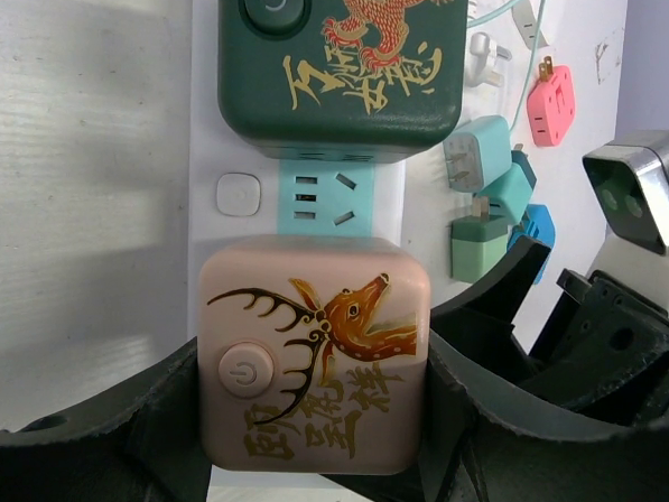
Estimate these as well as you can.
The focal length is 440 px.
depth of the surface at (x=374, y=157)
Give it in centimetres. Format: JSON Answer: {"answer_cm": 13.0}
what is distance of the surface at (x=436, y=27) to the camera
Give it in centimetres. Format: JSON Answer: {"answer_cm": 9.7}
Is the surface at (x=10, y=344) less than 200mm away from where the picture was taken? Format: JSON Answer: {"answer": true}
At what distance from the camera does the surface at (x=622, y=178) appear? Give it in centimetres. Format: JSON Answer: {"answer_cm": 15.8}
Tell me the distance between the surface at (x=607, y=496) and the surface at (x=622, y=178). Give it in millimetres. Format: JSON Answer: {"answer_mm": 161}
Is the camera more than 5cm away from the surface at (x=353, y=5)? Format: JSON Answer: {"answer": true}
